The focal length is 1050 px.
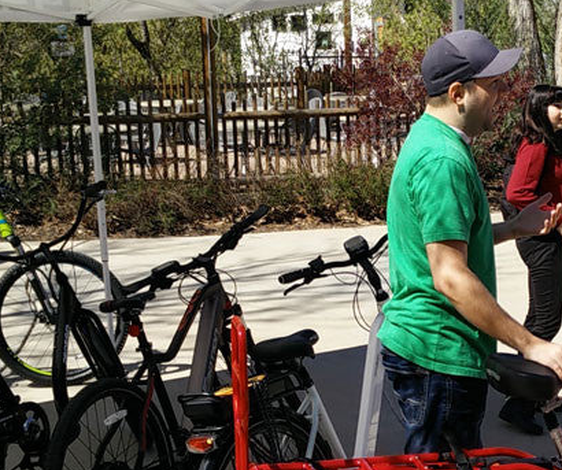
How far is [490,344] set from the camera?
3.18 metres

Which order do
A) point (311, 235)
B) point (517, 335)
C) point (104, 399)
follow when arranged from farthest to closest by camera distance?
1. point (311, 235)
2. point (104, 399)
3. point (517, 335)

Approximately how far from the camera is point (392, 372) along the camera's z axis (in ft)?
10.6

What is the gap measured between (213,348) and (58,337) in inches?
39.2

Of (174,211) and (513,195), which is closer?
(513,195)

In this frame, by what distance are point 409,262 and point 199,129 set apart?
1064 centimetres

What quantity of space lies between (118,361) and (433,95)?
187 centimetres

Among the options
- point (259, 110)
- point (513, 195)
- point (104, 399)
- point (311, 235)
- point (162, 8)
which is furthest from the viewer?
point (259, 110)

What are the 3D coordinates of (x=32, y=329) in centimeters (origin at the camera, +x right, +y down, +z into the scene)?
(-151, 57, 639)

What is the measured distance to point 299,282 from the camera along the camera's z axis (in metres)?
3.94

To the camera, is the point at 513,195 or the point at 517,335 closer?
the point at 517,335

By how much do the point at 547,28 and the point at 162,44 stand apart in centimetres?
970

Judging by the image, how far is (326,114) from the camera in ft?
44.8

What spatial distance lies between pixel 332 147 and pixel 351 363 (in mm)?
7624

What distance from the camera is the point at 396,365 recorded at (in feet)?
10.5

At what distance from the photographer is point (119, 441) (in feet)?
12.5

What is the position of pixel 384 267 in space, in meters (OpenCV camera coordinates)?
(0.83, 0.26, 8.31)

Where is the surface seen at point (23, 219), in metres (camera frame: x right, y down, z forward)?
(-3.08, -0.18, 12.71)

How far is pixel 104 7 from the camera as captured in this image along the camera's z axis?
6.48m

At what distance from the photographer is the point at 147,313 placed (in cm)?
786

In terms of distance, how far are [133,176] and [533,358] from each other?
10914mm

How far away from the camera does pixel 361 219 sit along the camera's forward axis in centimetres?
1256

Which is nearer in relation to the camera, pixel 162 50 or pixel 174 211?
pixel 174 211
